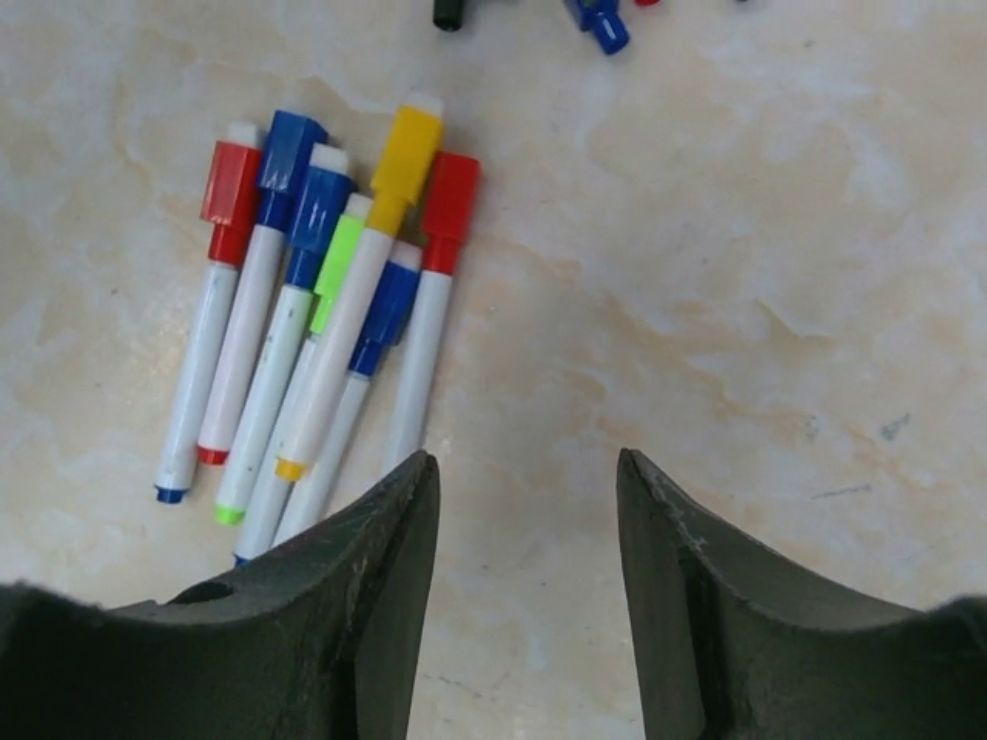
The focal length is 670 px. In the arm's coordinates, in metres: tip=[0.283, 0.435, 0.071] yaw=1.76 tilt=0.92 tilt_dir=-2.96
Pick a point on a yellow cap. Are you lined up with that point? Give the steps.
Yellow cap: at (417, 127)
Spot straight below the gripper: (530, 451)
Error right in the image: about -0.031 m
Error up in the image: about 0.088 m
Image right, in the arm's axes = (cos(yaw), sin(yaw)) = (cos(1.76), sin(1.76)) = (-0.188, 0.982)
Image up, in the arm's axes = (-sin(yaw), cos(yaw)) = (-0.982, -0.188)
Move = error right * image right + error up * image up = -0.031 * (-0.188, 0.982) + 0.088 * (-0.982, -0.188) = (-0.081, -0.047) m
Target = tip + move = (0.283, 0.435) + (-0.081, -0.047) = (0.202, 0.388) m
Distance to move = sqrt((-0.081)^2 + (-0.047)^2) = 0.094 m
Lined up (within 0.02 m)? 0.094 >= 0.02, so no
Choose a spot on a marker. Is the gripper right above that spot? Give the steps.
Marker: at (230, 201)
Spot straight below the gripper: (530, 451)
Error right in the image: about -0.085 m
Error up in the image: about 0.070 m
Image right, in the arm's axes = (cos(yaw), sin(yaw)) = (cos(1.76), sin(1.76)) = (-0.188, 0.982)
Image up, in the arm's axes = (-sin(yaw), cos(yaw)) = (-0.982, -0.188)
Move = error right * image right + error up * image up = -0.085 * (-0.188, 0.982) + 0.070 * (-0.982, -0.188) = (-0.053, -0.097) m
Target = tip + move = (0.283, 0.435) + (-0.053, -0.097) = (0.230, 0.338) m
Distance to move = sqrt((-0.053)^2 + (-0.097)^2) = 0.111 m
Lined up (within 0.02 m)? 0.111 >= 0.02, so no
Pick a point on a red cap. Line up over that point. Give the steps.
Red cap: at (452, 188)
Spot straight below the gripper: (530, 451)
Error right in the image: about -0.022 m
Error up in the image: about 0.075 m
Image right, in the arm's axes = (cos(yaw), sin(yaw)) = (cos(1.76), sin(1.76)) = (-0.188, 0.982)
Image up, in the arm's axes = (-sin(yaw), cos(yaw)) = (-0.982, -0.188)
Move = error right * image right + error up * image up = -0.022 * (-0.188, 0.982) + 0.075 * (-0.982, -0.188) = (-0.070, -0.036) m
Target = tip + move = (0.283, 0.435) + (-0.070, -0.036) = (0.213, 0.399) m
Distance to move = sqrt((-0.070)^2 + (-0.036)^2) = 0.079 m
Lined up before moving (within 0.02 m)? 0.079 >= 0.02, so no
